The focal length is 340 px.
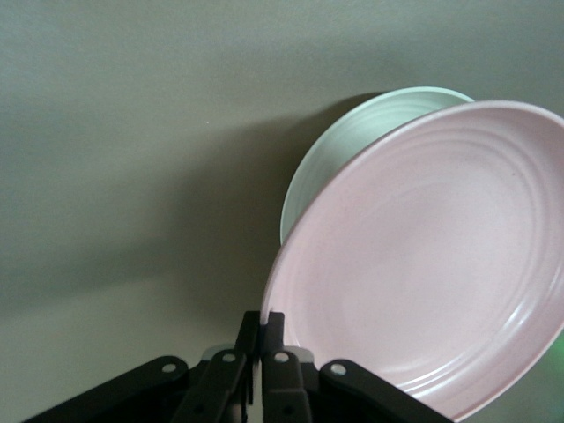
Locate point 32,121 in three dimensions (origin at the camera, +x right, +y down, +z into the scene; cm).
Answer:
(-14.6, -5.5, 19.6)

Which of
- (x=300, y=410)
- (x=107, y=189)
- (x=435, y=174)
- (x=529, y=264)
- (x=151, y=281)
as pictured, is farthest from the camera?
(x=151, y=281)

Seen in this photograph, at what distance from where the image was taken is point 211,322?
285 mm

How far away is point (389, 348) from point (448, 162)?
0.11 meters

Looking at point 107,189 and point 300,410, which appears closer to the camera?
point 300,410

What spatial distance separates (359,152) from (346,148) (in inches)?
3.99

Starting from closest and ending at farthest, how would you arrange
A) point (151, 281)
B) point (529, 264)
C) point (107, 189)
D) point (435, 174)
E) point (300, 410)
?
point (300, 410), point (435, 174), point (529, 264), point (107, 189), point (151, 281)

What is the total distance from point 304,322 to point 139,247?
135mm

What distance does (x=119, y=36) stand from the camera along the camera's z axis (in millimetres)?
191

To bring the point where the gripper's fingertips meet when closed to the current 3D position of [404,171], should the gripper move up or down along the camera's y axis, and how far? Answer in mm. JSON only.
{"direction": "up", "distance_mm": 83}

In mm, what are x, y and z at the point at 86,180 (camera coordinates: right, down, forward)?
(-126, -22, 217)

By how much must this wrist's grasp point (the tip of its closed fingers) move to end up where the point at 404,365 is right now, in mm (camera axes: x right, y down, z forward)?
(83, 30, 44)

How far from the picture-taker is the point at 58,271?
0.773ft

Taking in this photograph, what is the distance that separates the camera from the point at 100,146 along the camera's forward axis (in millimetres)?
211

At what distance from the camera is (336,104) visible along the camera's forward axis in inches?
9.41

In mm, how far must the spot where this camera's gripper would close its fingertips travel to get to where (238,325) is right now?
136

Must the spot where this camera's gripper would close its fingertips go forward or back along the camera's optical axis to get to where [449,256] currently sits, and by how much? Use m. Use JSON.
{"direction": "forward", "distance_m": 0.024}

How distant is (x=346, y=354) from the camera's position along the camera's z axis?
0.20 metres

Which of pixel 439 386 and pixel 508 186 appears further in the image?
pixel 439 386

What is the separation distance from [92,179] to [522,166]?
0.25m

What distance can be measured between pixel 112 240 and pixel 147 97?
0.331ft

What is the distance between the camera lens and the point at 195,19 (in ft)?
0.65

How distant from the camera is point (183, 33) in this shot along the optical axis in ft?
0.65

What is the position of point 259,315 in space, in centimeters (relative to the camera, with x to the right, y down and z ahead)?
(-1.2, 4.6, 15.7)

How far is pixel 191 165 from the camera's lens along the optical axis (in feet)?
0.76

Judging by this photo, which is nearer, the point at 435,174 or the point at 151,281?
the point at 435,174

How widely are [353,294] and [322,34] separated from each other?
0.534 ft
